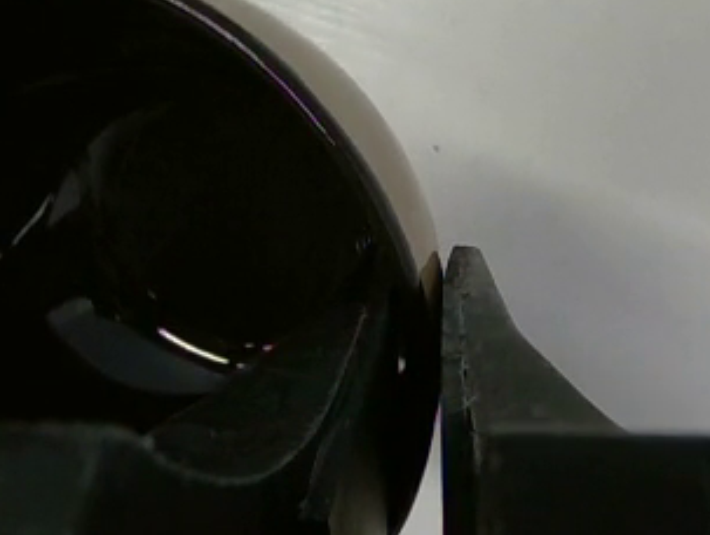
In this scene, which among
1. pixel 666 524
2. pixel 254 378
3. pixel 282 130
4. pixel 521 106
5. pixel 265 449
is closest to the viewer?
pixel 666 524

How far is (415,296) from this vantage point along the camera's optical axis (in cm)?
12.4

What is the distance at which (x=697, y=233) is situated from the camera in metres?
0.329

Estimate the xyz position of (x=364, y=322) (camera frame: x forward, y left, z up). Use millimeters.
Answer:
(107, -1, -6)

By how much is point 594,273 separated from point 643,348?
0.111 ft

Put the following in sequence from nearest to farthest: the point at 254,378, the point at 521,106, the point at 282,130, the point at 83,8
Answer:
the point at 254,378 < the point at 83,8 < the point at 282,130 < the point at 521,106

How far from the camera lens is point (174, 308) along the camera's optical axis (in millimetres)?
198

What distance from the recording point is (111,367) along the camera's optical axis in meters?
0.193

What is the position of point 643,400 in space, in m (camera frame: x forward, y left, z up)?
(0.347, -0.109, -0.050)

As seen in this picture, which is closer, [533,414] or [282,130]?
[533,414]

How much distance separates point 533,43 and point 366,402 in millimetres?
264

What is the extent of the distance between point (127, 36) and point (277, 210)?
44mm

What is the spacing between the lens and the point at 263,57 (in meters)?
0.130

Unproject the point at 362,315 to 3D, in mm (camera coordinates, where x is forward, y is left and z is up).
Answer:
(109, -1, -5)

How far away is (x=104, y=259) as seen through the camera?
196mm

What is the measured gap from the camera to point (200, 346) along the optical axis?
19.8 centimetres

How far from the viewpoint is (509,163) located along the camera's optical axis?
1.102 ft

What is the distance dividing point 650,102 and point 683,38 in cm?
2.5

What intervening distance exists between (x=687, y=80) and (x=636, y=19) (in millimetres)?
29

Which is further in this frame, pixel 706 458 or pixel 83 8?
pixel 83 8

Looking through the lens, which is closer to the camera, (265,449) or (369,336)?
(265,449)

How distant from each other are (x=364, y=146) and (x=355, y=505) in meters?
0.068

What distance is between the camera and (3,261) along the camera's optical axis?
186 millimetres
